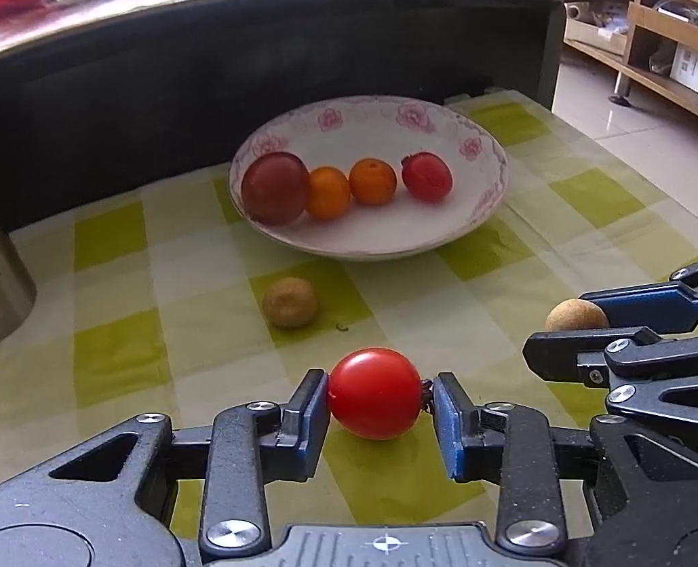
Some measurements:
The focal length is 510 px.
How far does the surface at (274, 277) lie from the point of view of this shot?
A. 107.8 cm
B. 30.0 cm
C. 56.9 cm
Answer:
B. 30.0 cm
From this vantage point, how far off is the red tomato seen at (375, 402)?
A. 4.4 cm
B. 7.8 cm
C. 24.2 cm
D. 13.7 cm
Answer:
D. 13.7 cm
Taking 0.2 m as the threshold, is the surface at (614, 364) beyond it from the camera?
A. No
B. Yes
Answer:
A. No
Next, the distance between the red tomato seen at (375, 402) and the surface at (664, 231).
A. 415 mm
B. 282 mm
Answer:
B. 282 mm
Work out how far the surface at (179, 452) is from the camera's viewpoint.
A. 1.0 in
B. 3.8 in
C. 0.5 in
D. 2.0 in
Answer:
B. 3.8 in
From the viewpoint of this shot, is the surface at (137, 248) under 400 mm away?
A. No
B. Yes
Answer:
B. Yes
